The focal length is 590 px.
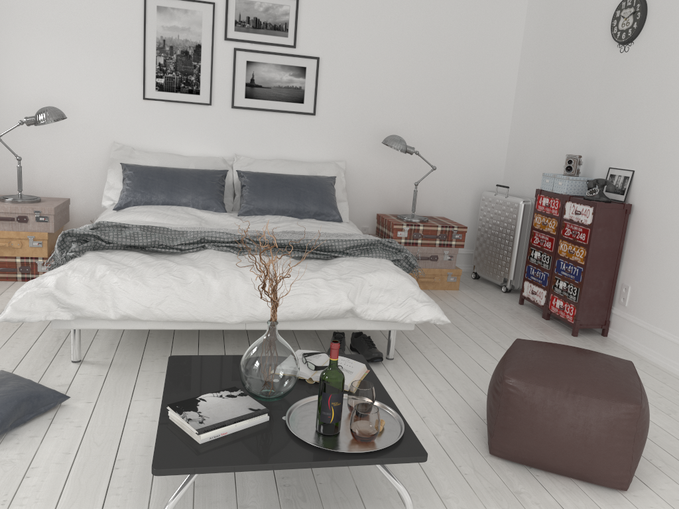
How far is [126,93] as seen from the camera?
477 centimetres

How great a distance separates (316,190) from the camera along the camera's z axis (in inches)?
184

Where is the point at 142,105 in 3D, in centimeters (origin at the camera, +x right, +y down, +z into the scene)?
(-161, -122, 481)

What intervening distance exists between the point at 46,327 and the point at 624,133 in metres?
3.92

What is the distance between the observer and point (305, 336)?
11.9 ft

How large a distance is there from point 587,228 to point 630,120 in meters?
0.80

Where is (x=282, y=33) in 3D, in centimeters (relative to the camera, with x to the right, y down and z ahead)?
(-48, -185, 492)

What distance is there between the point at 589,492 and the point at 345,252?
1811 millimetres

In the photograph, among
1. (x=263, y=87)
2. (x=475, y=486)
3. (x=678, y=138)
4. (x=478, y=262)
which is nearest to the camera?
(x=475, y=486)

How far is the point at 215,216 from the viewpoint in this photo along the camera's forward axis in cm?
431

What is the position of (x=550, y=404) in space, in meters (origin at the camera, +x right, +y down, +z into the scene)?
(0.81, 0.57, 2.25)

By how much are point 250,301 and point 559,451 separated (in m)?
1.55

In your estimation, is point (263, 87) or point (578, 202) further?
point (263, 87)

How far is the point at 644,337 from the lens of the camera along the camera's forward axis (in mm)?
3793

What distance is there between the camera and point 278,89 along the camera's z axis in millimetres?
5011

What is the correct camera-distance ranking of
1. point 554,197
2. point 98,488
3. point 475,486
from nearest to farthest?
1. point 98,488
2. point 475,486
3. point 554,197

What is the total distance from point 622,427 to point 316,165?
11.1 ft

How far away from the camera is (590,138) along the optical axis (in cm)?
439

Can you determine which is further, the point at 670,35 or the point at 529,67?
the point at 529,67

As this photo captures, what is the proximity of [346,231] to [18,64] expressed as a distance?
2.87 m

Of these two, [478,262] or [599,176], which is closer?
[599,176]

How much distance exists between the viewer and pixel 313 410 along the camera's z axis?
2022mm

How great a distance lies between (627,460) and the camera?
2208 millimetres
